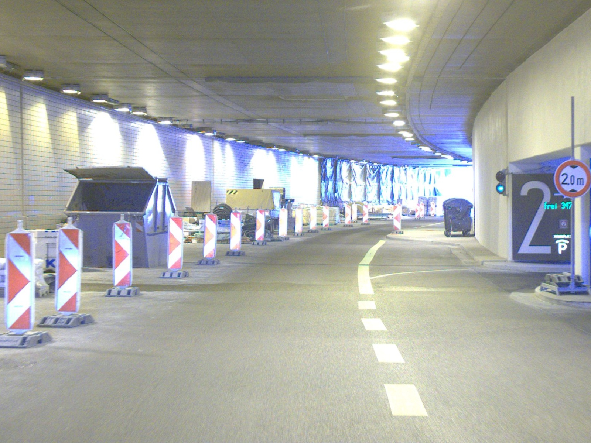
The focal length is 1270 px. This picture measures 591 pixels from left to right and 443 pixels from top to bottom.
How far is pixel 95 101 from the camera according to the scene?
36.9 metres

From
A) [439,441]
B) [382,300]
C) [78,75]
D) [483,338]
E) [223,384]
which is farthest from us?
[78,75]

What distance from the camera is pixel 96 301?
62.2ft

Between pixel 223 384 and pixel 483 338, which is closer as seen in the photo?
pixel 223 384

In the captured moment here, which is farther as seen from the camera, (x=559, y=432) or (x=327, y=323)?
(x=327, y=323)

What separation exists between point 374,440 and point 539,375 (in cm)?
359

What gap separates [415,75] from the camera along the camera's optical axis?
29288mm

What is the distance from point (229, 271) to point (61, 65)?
240 inches

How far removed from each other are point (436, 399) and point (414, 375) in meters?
1.36

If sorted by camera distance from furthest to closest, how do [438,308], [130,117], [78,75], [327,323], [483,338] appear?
[130,117] > [78,75] > [438,308] > [327,323] > [483,338]

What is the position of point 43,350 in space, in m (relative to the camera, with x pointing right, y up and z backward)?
(-2.54, -1.29, -12.75)

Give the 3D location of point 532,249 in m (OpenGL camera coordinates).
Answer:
(5.49, -0.64, -29.35)

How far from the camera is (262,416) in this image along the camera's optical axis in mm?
8996

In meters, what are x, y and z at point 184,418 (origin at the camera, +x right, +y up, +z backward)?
(-0.79, -1.39, -8.98)

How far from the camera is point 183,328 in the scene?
1503cm

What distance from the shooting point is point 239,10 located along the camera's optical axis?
1939cm

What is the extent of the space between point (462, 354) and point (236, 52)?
13.6 meters

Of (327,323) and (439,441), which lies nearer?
(439,441)

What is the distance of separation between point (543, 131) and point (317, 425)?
17.7 m

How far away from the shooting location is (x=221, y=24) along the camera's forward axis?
2106 cm

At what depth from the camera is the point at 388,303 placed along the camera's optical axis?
19.2 m

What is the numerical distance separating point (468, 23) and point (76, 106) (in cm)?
1708

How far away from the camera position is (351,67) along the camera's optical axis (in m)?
27.8
